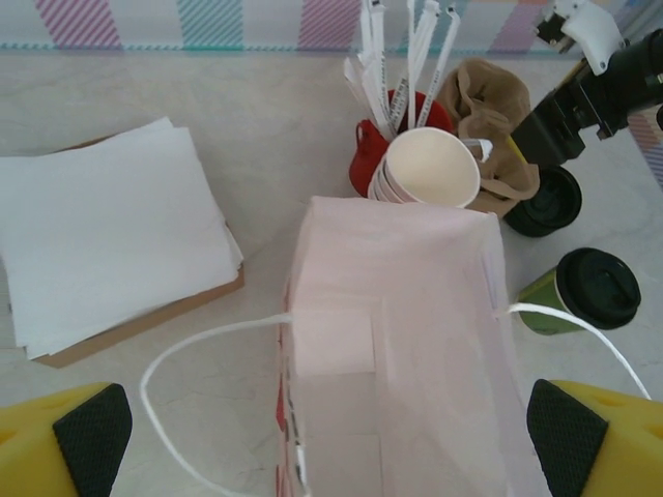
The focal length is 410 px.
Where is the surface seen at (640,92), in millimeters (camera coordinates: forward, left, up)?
(335, -262, 131)

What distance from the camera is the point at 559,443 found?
82 mm

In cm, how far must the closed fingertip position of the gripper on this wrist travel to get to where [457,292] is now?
23.2

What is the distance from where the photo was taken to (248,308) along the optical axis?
0.462m

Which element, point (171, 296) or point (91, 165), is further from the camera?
point (91, 165)

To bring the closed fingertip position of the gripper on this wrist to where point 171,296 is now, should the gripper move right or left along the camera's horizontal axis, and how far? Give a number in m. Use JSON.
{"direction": "left", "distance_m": 0.149}

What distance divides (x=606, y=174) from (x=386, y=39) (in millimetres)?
417

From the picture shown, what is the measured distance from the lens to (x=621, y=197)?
2.071ft

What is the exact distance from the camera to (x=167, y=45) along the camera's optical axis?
60.4cm

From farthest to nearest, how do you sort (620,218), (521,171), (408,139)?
(620,218), (521,171), (408,139)

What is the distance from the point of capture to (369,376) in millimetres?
455

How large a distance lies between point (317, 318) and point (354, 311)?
0.149 feet

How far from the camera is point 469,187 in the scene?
0.374 meters

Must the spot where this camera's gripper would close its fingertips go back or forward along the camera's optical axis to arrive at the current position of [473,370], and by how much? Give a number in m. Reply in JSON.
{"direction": "forward", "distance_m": 0.195}

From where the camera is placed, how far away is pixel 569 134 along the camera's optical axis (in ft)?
1.205

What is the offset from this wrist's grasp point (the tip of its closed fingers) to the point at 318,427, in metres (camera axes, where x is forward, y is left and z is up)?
(0.332, 0.008, -0.151)

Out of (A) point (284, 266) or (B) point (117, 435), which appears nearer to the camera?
(B) point (117, 435)

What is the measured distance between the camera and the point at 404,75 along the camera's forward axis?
465mm

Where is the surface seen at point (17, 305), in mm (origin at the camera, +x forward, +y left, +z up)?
(362, 277, -50)

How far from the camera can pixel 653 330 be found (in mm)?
544

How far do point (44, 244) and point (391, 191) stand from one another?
0.335 m

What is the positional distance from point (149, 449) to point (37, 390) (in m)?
0.124

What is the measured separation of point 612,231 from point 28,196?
754mm

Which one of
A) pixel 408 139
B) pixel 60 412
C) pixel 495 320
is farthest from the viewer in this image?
pixel 408 139

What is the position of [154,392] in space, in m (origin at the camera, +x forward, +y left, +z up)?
(0.411, 0.174, -0.146)

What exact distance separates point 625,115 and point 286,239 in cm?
36.3

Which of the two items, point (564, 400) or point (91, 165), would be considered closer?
point (564, 400)
